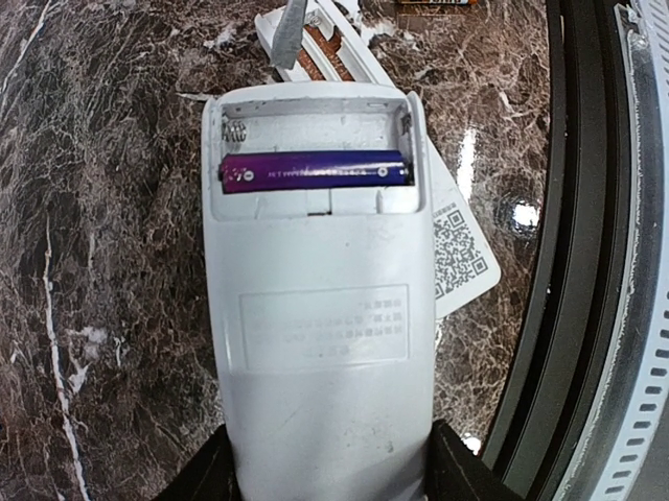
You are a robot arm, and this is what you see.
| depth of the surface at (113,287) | 14.9cm. |
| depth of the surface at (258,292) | 7.7cm. |
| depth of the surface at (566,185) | 14.5cm. |
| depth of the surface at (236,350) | 7.7cm. |
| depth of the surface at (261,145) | 8.4cm. |
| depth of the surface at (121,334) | 14.8cm. |
